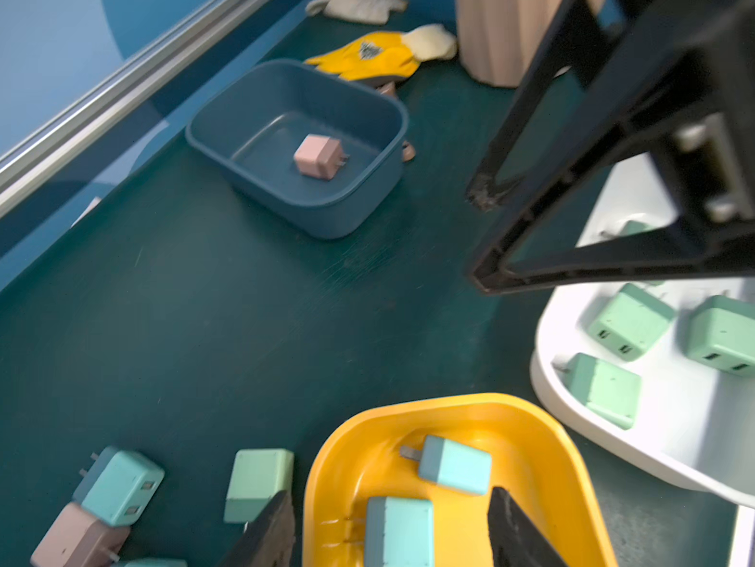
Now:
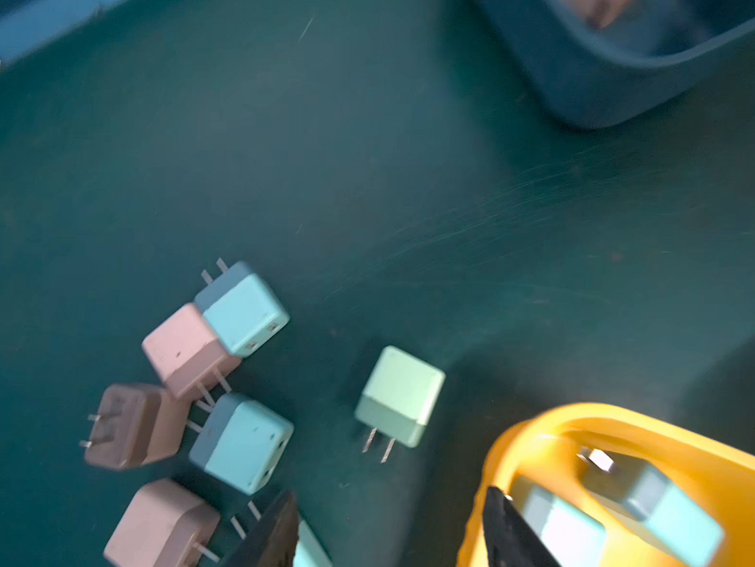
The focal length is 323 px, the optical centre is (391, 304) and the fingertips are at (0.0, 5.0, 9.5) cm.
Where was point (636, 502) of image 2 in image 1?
[425, 469]
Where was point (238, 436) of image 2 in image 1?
out of view
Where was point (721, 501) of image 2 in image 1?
[505, 435]
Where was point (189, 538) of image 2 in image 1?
out of view
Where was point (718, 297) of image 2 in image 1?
[463, 297]
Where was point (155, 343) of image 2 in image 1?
[41, 552]
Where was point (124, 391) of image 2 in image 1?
out of view
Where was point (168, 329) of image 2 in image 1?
[52, 533]
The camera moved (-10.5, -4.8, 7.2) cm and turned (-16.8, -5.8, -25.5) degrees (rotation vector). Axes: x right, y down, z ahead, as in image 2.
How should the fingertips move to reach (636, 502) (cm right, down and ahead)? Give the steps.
In image 1: (425, 469)
Lens distortion: small
Corrected for the turn = (425, 469) rotated by (16.8, 5.8, 25.5) degrees = (404, 371)
Parallax in x = 404 − 636 = -232 px
Pixels from centre = 404 − 391 = 13 px
Depth = (focal length × move right − pixels from centre × move ahead) / parallax = (323 × (-10.5) − 13 × 7.2) / (-232) = (-3391.5 − 93.6) / (-232) = -3485.1 / (-232) = 15.0 cm
Right of the camera ≈ 11.4 cm
Down from the camera ≈ 8.6 cm
From the fingertips = (right, down, depth) − fingertips = (11.4, 8.6, 15.0) − (0.0, 5.0, 9.5) = (11.4, 3.6, 5.5) cm
Would the fingertips close on that exact spot? no
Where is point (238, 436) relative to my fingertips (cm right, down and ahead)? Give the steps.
In image 1: out of view, so can't triangulate
Depth ≈ 18.7 cm
Right of the camera ≈ -8.8 cm
Down from the camera ≈ 7.1 cm
From the fingertips = (right, down, depth) − fingertips = (-8.8, 7.1, 18.7) − (0.0, 5.0, 9.5) = (-8.8, 2.1, 9.2) cm
Would the fingertips close on that exact spot? no
